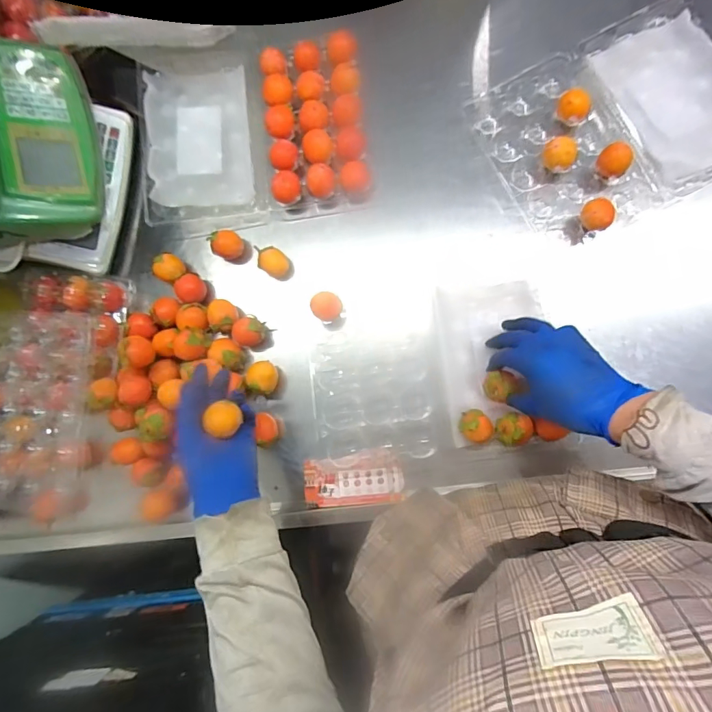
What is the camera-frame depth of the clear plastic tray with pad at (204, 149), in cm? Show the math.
Edges: (197, 71), (197, 235)
True size parallel to the image plane ~ 22.5 cm
Size in pixels = 235 - 71 = 164 px
Focal length ~ 440 px
Depth = focal length * true size / size in pixels = 440 * 22.5 / 164 = 60.4 cm
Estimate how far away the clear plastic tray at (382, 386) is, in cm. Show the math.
Edges: (346, 328), (346, 455)
True size parallel to the image plane ~ 15.7 cm
Size in pixels = 455 - 328 = 127 px
Depth = focal length * true size / size in pixels = 440 * 15.7 / 127 = 54.4 cm
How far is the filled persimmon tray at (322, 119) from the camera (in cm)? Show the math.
Edges: (305, 40), (323, 203)
True size parallel to the image plane ~ 22.6 cm
Size in pixels = sqrt((323 - 305)**2 + (203 - 40)**2) = 164 px
Depth = focal length * true size / size in pixels = 440 * 22.6 / 164 = 60.6 cm
